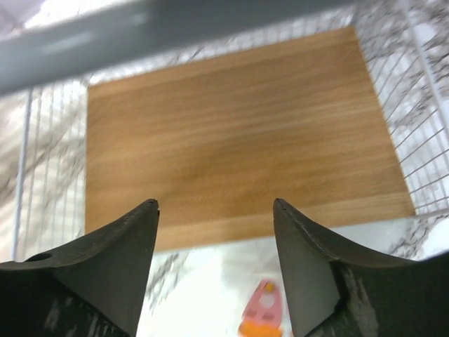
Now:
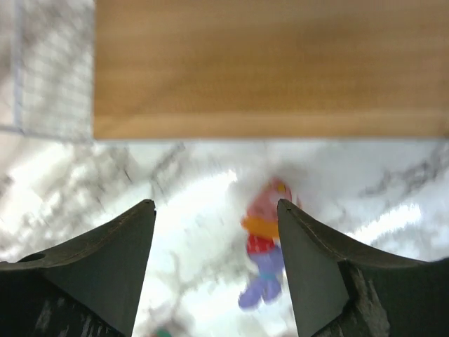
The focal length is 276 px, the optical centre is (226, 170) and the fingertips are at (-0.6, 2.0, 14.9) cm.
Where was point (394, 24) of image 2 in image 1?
[343, 129]
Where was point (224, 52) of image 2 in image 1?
[206, 165]
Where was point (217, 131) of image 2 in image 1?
[209, 237]
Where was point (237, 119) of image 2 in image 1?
[227, 223]
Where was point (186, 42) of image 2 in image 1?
[171, 159]
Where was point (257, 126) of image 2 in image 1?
[246, 227]
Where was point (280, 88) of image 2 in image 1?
[262, 191]
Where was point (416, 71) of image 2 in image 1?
[371, 164]
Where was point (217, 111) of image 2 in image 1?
[207, 219]
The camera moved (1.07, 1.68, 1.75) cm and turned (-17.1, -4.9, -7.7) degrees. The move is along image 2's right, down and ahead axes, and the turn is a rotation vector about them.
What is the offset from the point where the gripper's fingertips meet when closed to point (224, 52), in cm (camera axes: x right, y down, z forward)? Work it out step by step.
Match in image 1: (206, 165)
Lens distortion: small
Without the rotation = (206, 165) rotated by (17.1, 4.9, 7.7) degrees = (236, 79)
Parallax in y = 79 - 52 = 27 px
Pixels from centre = 79 - 170 = -91 px
Depth = (focal length × move down - pixels from centre × move ahead) / parallax = (276 × 1.68 - (-91) × 1.75) / 27 = (463.68 - (-159.25)) / 27 = 622.93 / 27 = 23.1 cm
Right of the camera = (x - centre x) × depth / focal length = (224 - 226) × 23.1 / 276 = -0.2 cm
Down from the camera = (y - centre y) × depth / focal length = (52 - 170) × 23.1 / 276 = -9.9 cm
From the fingertips = (right, down, depth) - fingertips = (-0.2, -9.9, 23.1) - (-0.6, 2.0, 14.9) = (0.4, -11.9, 8.2) cm
Between the fingers? no
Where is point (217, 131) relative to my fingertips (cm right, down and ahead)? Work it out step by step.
Match in image 1: (209, 237)
Lens distortion: small
Without the rotation = (209, 237) rotated by (17.1, 4.9, 7.7) degrees = (230, 152)
Parallax in y = 152 - 131 = 21 px
Pixels from centre = 152 - 170 = -18 px
Depth = (focal length × move down - pixels from centre × move ahead) / parallax = (276 × 1.68 - (-18) × 1.75) / 21 = (463.68 - (-31.5)) / 21 = 495.18 / 21 = 23.6 cm
Right of the camera = (x - centre x) × depth / focal length = (217 - 226) × 23.6 / 276 = -0.8 cm
Down from the camera = (y - centre y) × depth / focal length = (131 - 170) × 23.6 / 276 = -3.3 cm
From the fingertips = (right, down, depth) - fingertips = (-0.8, -3.3, 23.6) - (-0.6, 2.0, 14.9) = (-0.2, -5.3, 8.7) cm
Between the fingers? no
